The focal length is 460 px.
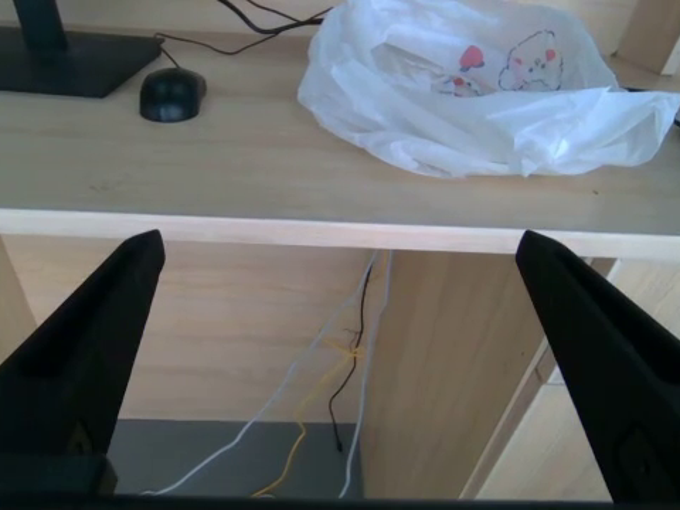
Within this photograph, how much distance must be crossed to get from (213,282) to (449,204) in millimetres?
692

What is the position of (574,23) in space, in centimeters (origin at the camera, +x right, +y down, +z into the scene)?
(21.4, -21.2, 44.1)

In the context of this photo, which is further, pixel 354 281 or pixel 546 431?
pixel 354 281

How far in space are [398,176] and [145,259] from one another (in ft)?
0.809

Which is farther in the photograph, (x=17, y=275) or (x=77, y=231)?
(x=17, y=275)

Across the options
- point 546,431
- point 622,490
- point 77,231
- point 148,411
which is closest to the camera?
point 622,490

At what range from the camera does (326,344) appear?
1.013 m

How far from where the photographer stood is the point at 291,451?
3.680ft

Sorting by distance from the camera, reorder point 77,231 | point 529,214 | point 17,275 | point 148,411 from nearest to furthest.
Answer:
1. point 77,231
2. point 529,214
3. point 17,275
4. point 148,411

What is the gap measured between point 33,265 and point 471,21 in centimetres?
87.4

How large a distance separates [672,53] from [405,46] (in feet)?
1.221

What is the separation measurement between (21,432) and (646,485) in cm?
10.1

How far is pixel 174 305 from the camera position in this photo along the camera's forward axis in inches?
37.09

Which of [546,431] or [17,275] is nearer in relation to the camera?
[546,431]

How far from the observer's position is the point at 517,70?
1.635 ft

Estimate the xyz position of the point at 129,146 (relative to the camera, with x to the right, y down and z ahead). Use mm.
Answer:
(-161, -82, 341)

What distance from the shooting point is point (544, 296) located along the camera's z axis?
4.75 inches

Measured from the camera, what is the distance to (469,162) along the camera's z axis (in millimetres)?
324

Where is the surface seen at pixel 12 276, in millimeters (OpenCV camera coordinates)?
(-650, 44, 861)

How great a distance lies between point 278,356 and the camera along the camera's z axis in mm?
1048

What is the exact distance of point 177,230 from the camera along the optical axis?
265mm

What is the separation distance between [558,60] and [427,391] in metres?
0.440

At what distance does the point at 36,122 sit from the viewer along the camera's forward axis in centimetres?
36.4
